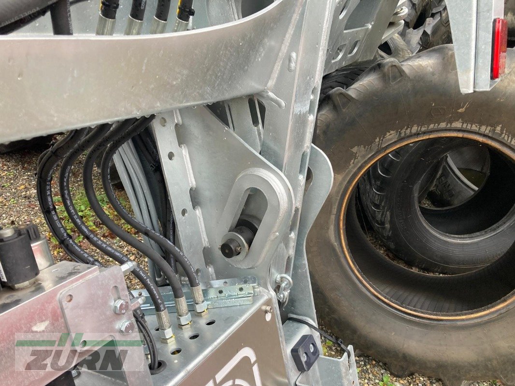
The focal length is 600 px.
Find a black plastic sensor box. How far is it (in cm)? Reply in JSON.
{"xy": [305, 353], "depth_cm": 130.4}
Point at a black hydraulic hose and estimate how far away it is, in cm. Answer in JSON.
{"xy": [85, 228], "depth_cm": 114.7}
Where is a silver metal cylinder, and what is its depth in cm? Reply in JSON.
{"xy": [42, 253], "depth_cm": 88.0}
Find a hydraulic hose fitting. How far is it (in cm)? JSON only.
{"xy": [182, 313], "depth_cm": 114.5}
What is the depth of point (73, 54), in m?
0.818
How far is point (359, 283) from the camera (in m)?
1.515
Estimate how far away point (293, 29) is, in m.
1.118
